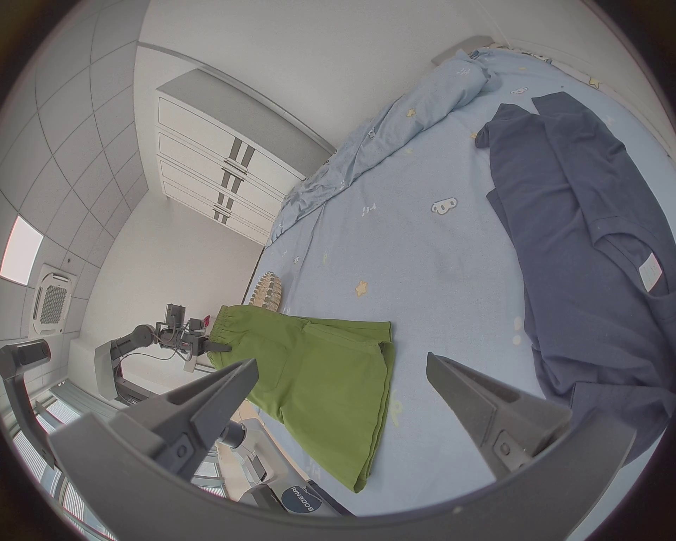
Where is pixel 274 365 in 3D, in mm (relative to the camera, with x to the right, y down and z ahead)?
(-156, 232, 407)

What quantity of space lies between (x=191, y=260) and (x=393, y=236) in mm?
3446

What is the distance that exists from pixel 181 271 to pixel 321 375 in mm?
3410

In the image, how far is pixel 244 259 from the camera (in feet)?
10.266

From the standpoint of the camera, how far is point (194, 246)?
264.4cm

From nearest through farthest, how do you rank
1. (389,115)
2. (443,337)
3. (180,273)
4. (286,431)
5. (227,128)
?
(443,337), (286,431), (389,115), (227,128), (180,273)

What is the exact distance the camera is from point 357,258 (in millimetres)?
449

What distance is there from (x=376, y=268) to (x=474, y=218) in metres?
0.210

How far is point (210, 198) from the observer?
1.811 metres

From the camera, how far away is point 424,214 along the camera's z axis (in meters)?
0.335

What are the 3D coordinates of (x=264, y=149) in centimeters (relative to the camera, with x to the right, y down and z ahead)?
(-55.2, -92.6, 117.9)

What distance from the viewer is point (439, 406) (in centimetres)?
17.8

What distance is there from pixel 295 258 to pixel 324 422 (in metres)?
0.637

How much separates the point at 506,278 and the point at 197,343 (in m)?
0.635

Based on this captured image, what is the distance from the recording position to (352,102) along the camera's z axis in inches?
44.96

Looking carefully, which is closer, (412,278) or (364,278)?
(412,278)

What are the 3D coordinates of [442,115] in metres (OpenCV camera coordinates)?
(0.308, -0.457, 0.386)

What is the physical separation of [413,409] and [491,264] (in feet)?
0.735

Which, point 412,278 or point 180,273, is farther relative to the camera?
point 180,273

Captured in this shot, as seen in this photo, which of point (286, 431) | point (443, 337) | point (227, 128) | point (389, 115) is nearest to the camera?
point (443, 337)

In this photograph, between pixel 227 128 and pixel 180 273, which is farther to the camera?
pixel 180 273

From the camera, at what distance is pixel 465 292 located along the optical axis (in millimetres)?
221

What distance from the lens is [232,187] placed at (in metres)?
1.596
